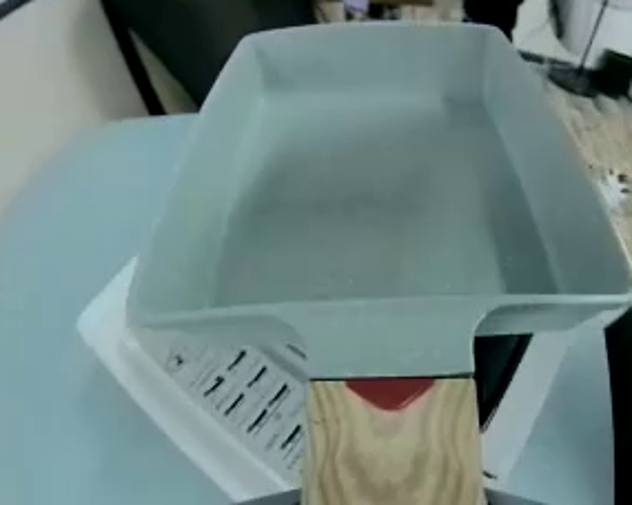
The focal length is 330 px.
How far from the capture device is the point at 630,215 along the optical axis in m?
1.192

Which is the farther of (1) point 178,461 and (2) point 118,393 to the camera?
(2) point 118,393

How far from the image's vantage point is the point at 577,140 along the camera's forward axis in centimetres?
158.2

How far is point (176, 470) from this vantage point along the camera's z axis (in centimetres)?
21.1

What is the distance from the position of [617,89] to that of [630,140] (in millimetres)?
705

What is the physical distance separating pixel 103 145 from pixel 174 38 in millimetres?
261

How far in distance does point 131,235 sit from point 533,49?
10.244 feet

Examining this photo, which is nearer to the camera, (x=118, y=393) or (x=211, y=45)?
(x=118, y=393)

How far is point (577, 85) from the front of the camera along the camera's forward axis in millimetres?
1954

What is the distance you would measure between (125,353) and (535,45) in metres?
3.233

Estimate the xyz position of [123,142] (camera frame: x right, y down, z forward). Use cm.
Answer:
(-30.5, -17.9, 51.7)

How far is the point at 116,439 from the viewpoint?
0.764 ft

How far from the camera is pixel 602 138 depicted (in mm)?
1596

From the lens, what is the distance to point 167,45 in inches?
24.32

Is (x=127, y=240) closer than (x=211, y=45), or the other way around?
(x=127, y=240)

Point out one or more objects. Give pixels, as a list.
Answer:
- pan (375, 193)
- stove (222, 397)

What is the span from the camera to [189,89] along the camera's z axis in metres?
0.681

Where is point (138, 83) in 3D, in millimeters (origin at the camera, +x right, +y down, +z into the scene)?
(-415, -400, 746)
